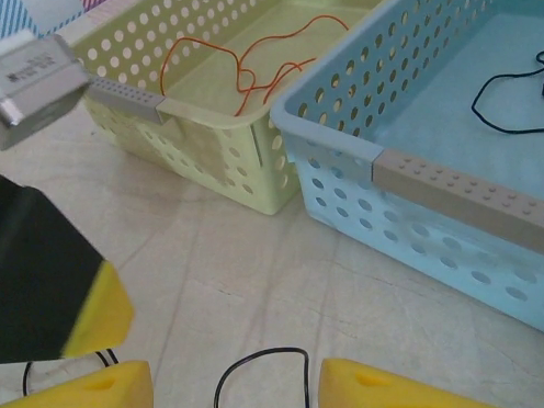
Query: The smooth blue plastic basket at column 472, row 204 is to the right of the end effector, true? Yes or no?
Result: yes
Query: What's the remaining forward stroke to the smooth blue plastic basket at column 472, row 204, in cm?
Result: Only counting the approach direction, the smooth blue plastic basket at column 472, row 204 is forward of the fingertip plane by 6.9 centimeters.
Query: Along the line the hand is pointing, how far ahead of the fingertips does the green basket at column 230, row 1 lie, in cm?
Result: Projected onto the approach axis, the distance from the fingertips to the green basket at column 230, row 1 comes to 42.0 centimeters.
